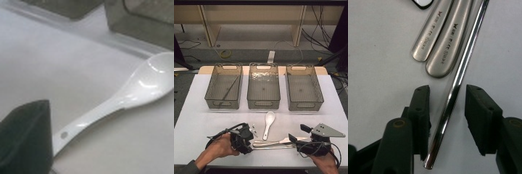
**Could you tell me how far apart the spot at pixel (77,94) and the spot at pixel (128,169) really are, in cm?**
9.5

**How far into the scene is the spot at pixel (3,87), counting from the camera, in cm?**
31.9

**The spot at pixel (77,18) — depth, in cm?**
39.5

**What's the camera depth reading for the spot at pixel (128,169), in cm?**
21.8

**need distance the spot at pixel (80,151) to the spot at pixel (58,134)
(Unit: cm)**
2.1

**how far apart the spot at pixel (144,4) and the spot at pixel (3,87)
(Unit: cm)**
15.8

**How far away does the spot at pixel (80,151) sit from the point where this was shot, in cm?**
23.9

